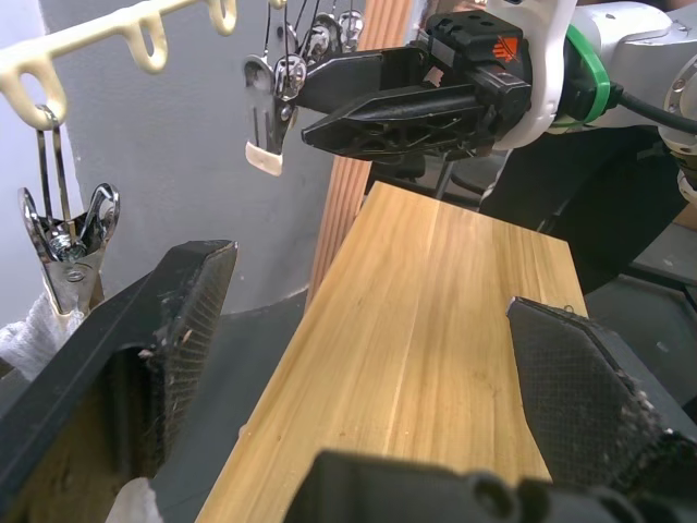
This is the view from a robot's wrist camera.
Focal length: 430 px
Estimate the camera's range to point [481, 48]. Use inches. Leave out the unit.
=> 6.8
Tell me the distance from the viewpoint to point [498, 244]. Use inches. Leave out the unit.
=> 19.6
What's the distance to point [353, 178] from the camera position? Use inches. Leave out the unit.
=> 24.8
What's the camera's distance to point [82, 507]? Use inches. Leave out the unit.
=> 2.2
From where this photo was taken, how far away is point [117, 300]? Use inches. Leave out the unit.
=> 2.6
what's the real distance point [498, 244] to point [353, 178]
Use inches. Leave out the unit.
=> 9.2
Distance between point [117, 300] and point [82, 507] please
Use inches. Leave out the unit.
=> 1.1
